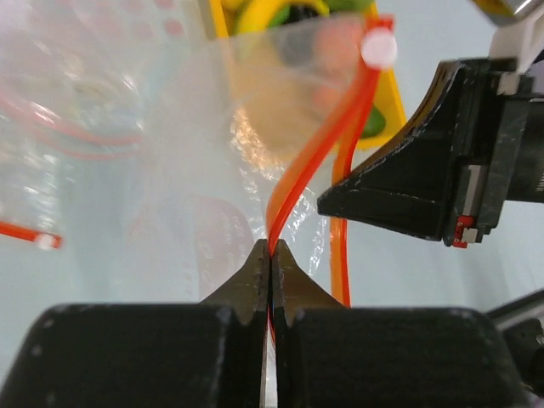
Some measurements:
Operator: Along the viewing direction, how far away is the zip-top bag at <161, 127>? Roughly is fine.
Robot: 426 mm
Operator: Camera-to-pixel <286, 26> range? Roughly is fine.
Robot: 446 mm
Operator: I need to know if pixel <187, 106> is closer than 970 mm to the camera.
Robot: yes
